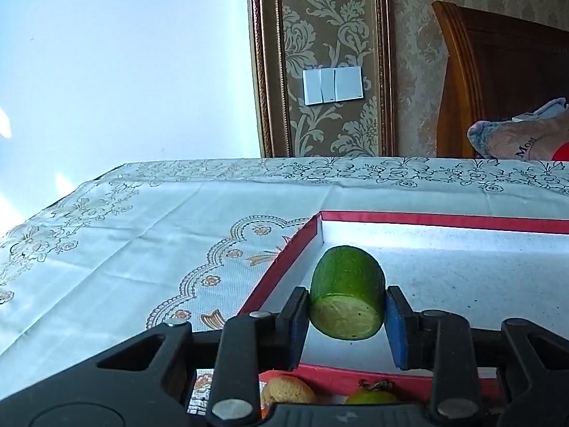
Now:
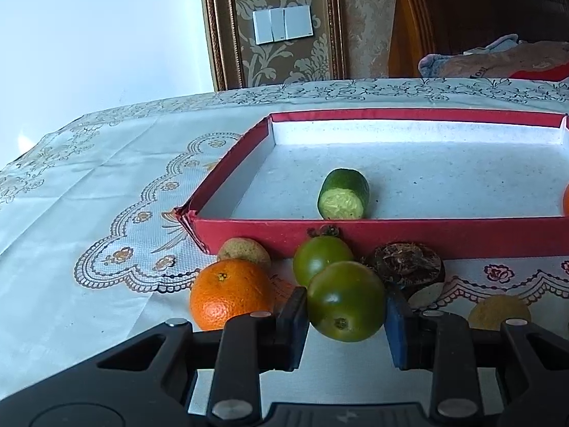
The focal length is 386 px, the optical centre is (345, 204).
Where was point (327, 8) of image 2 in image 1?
[378, 70]
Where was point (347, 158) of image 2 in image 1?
[397, 267]
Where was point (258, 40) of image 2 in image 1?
[307, 100]
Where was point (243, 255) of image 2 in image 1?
[289, 399]
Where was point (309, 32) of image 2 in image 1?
[360, 94]
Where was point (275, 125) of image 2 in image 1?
[324, 224]
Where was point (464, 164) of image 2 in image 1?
[519, 283]
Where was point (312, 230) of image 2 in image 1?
[364, 381]
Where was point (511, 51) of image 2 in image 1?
[559, 117]
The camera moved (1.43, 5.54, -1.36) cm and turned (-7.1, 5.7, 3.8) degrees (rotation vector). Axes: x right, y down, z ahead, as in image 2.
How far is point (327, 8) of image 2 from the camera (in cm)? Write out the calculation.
Same point in image 1: (378, 70)
Lens distortion: too large to triangulate
Estimated depth ≈ 100.5 cm
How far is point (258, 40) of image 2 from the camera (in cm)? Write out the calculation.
Same point in image 1: (307, 100)
Lens distortion: too large to triangulate
Estimated depth ≈ 90.7 cm
